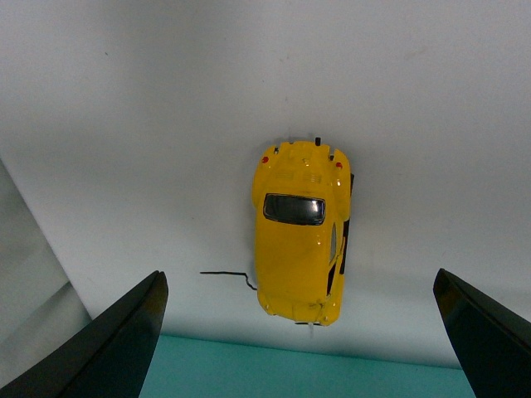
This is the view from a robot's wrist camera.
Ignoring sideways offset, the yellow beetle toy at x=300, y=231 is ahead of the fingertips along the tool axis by 3.7 cm.
